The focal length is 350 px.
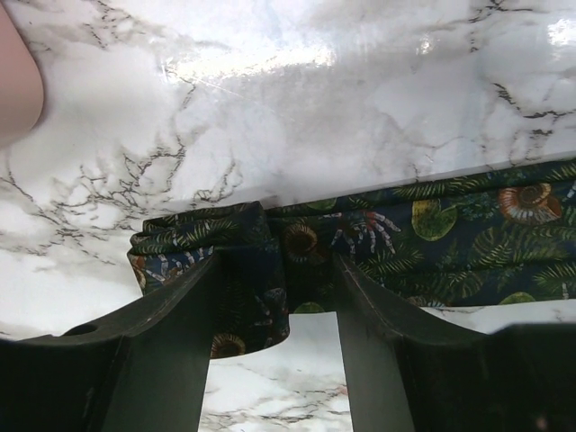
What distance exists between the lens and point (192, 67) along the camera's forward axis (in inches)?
5.68

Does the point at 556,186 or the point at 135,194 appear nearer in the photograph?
the point at 556,186

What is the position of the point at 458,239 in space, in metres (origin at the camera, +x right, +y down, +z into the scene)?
(0.069, 0.008, 0.144)

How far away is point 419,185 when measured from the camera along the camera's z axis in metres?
0.143

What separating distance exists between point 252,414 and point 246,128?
16.5 cm

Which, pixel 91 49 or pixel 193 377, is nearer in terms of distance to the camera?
pixel 193 377

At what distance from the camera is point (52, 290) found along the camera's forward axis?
0.198m

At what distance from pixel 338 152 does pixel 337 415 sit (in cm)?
14.8

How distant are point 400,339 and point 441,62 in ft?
0.362

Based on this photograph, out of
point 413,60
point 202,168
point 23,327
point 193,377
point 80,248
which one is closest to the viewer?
point 193,377

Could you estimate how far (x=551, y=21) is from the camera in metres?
0.121

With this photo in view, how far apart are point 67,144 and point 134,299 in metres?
0.085

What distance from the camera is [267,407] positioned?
0.204m

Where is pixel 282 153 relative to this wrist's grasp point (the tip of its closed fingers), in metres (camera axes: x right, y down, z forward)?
(0.003, -0.047, 0.002)

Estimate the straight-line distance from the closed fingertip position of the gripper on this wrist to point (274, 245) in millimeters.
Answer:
9

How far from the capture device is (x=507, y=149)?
0.449 ft

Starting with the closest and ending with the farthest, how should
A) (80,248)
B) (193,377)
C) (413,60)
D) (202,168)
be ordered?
(193,377), (413,60), (202,168), (80,248)

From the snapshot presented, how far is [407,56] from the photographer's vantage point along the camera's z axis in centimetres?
13.1

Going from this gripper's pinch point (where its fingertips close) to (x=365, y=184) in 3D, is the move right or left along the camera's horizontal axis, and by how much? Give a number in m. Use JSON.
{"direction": "right", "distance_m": 0.038}

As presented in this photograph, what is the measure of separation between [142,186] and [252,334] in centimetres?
8.6

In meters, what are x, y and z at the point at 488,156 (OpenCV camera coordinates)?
(0.078, -0.025, 0.139)

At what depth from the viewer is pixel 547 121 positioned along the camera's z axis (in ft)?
0.431

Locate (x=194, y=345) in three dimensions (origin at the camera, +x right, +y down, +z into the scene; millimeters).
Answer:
(-30, 39, 111)

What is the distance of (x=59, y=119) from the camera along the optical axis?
16.1cm

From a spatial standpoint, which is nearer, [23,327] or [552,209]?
[552,209]

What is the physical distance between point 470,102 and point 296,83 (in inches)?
2.64

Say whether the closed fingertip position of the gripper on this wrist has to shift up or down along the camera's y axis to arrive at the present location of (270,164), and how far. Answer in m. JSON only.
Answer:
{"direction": "up", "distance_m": 0.043}
